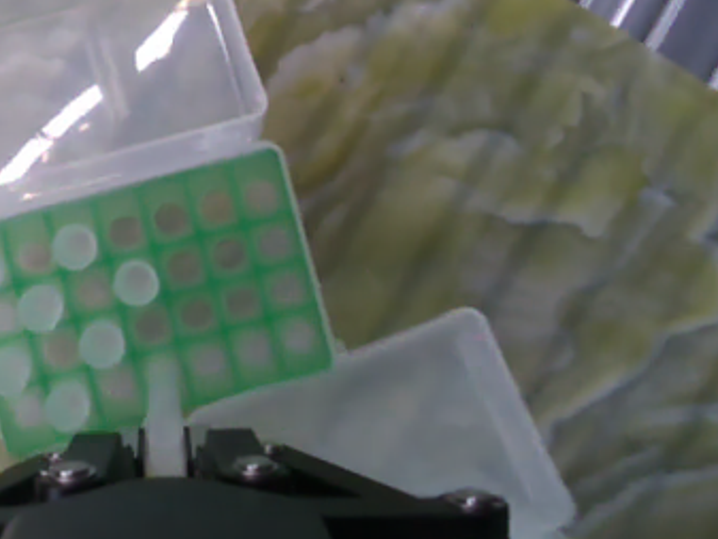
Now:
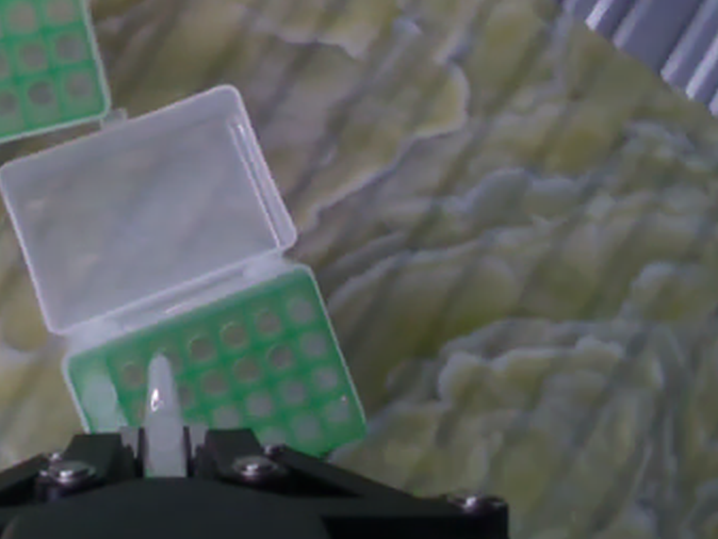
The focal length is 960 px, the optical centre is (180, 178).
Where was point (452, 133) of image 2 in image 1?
[715, 325]
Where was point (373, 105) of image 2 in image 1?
[616, 294]
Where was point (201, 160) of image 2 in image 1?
[408, 367]
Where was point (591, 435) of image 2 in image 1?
out of view
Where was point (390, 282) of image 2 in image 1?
[644, 509]
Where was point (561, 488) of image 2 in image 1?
out of view
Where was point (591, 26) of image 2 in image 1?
out of view
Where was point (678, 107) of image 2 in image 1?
out of view
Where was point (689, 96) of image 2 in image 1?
out of view
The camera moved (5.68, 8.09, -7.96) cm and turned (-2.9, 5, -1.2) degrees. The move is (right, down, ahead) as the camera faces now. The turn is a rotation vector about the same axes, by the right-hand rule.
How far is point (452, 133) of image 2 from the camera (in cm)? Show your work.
In image 1: (715, 325)
Lens distortion: small
Corrected for the turn = (715, 325) rotated by (2.9, -5, 1.2) degrees = (605, 280)
Disparity in x = 605 - 452 = 153 px
Pixels from centre = 605 - 180 = 425 px
Depth = (focal length * move right - pixels from centre * move ahead) / disparity = (960 * 5.68 - 425 * (-7.96)) / 153 = (5452.8 - (-3383)) / 153 = 8835.8 / 153 = 57.8 cm
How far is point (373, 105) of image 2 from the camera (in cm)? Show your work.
In image 1: (616, 294)
Lens distortion: small
Corrected for the turn = (616, 294) rotated by (2.9, -5, 1.2) degrees = (515, 250)
Disparity in y = 250 - 105 = 145 px
Pixels from centre = 250 - 178 = 72 px
Depth = (focal length * move down - pixels from centre * move ahead) / disparity = (960 * 8.09 - 72 * (-7.96)) / 145 = (7766.4 - (-573.12)) / 145 = 8339.52 / 145 = 57.5 cm
